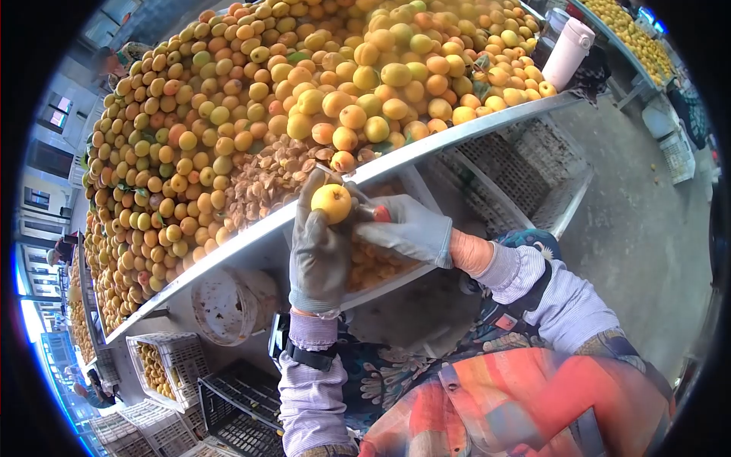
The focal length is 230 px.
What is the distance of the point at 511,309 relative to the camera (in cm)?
25.7

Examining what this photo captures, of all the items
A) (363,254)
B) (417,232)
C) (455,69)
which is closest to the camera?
(417,232)

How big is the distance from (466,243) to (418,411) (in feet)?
0.65

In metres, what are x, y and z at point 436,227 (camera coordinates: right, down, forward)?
(0.069, -0.009, 0.244)

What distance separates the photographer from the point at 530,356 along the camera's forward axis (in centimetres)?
20.4

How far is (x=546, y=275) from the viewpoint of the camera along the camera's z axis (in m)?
0.23

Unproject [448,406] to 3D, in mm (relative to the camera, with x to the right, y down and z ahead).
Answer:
(91, 206, 215)

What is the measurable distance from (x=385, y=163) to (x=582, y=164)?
0.66 meters

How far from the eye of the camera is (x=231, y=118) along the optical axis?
37.7 centimetres

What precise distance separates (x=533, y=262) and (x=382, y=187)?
0.57m

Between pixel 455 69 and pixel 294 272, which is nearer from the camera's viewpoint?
pixel 294 272

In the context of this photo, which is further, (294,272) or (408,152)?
(408,152)

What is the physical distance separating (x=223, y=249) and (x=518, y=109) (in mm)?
592

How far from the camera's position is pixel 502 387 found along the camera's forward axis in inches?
8.23

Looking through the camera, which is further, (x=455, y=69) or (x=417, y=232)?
(x=455, y=69)

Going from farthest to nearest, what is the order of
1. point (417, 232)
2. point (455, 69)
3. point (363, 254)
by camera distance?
point (363, 254) → point (455, 69) → point (417, 232)

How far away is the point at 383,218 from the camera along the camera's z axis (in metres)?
0.26

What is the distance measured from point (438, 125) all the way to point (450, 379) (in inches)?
15.23

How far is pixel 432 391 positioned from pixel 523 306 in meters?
0.16

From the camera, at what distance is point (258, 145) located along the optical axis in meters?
0.40

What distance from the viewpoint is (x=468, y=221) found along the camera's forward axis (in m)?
0.78

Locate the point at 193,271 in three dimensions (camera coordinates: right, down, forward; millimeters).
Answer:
(-360, 72, 366)

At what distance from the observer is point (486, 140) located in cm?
76.6
